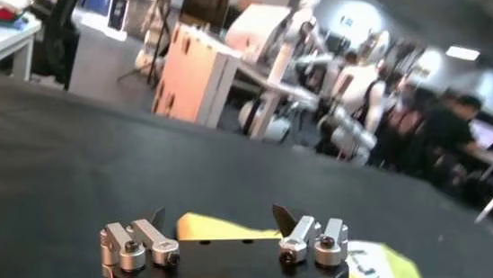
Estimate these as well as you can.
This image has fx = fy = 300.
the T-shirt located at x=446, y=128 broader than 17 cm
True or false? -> true
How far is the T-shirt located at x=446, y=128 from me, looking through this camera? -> It's 291.5 cm away.
